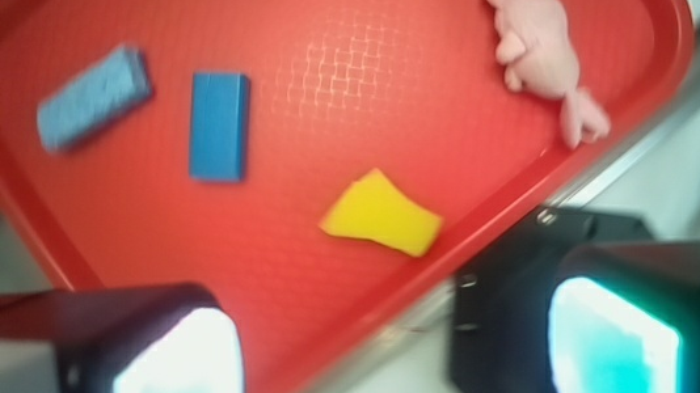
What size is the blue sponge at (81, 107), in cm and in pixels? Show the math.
Physical size: about 7.3 cm
Opposite edges: (40, 137), (144, 65)
Apparent size = sqrt((144 - 40)^2 + (137 - 65)^2) = 126 px
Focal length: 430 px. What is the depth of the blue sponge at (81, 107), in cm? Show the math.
Depth = focal length * physical size / apparent size = 430 * 7.3 / 126 = 24.9 cm
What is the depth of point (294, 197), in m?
0.26
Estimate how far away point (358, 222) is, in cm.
22.9
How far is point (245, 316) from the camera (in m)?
0.26
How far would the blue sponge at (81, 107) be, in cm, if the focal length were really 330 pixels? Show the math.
Depth = focal length * physical size / apparent size = 330 * 7.3 / 126 = 19.1 cm
